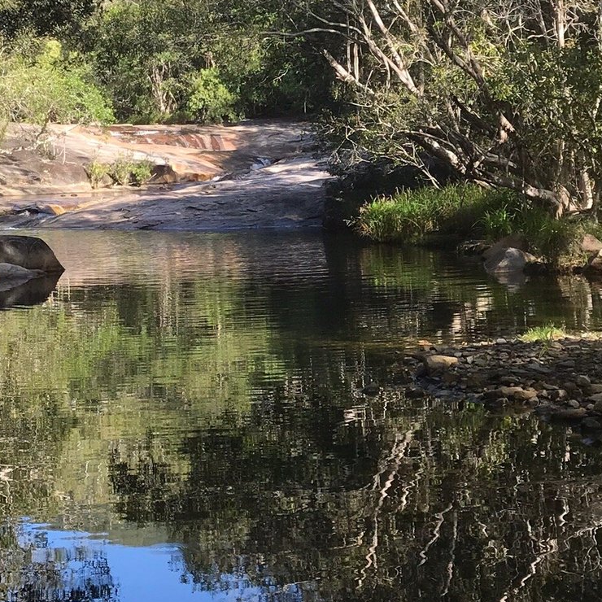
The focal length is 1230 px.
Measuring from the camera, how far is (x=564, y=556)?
660 centimetres

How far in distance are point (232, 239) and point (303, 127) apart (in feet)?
51.1

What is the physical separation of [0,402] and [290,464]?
3.64 m

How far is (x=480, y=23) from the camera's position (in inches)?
928

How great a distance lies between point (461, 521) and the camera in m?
7.25

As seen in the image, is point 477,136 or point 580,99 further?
point 477,136

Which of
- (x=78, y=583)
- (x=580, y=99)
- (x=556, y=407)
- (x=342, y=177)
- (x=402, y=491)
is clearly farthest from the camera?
(x=342, y=177)

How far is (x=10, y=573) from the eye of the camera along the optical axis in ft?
21.4

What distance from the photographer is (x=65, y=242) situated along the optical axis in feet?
102

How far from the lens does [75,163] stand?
1657 inches

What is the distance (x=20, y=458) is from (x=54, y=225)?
2623 centimetres

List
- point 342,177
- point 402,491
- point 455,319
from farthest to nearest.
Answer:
point 342,177 → point 455,319 → point 402,491

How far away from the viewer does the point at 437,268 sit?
2286 centimetres

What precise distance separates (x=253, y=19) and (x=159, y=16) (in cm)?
892

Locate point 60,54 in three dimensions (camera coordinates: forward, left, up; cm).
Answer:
(4074, 808, 830)

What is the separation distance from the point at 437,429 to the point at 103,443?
8.45ft

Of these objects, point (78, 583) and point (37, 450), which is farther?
point (37, 450)

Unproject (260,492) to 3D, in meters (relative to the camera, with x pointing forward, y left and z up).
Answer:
(8.02, 0.26, -1.24)

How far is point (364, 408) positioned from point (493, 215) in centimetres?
1570

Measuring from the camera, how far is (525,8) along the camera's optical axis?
2597cm

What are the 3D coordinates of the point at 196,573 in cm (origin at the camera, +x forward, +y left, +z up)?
(654, 55, -144)

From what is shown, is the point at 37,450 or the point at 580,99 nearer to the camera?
the point at 37,450

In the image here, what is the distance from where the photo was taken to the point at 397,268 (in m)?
23.0
